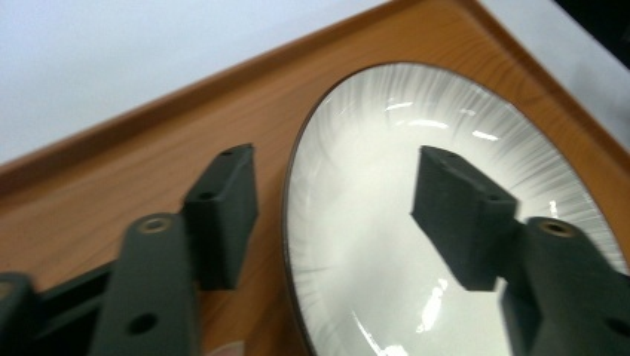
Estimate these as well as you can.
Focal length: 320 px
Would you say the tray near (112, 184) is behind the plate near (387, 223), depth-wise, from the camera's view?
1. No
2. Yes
1. No
